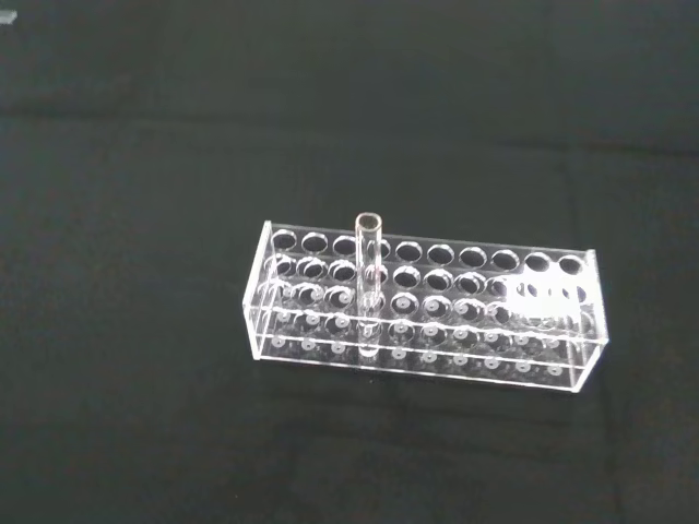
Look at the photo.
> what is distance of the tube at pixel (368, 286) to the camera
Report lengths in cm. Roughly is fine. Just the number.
45
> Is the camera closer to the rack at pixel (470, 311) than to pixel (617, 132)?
yes
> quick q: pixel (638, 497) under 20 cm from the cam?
no
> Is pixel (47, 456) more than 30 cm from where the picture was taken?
yes
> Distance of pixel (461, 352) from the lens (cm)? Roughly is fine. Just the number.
49
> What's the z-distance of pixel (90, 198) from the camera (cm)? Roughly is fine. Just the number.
63
